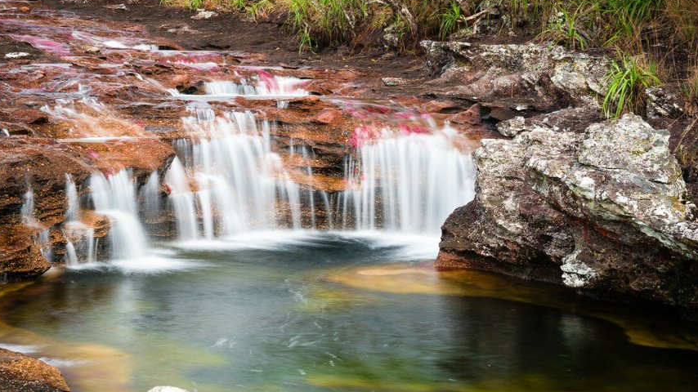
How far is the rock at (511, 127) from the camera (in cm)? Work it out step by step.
Opposite edges: (497, 130), (525, 121)
Real size ≈ 29.3 cm
Size in the image = √((525 - 497)² + (130 - 121)²) = 29 px
Focal length ≈ 740 px
Depth = focal length · real size / size in the image = 740 · 29.3 / 29 = 747.7 cm
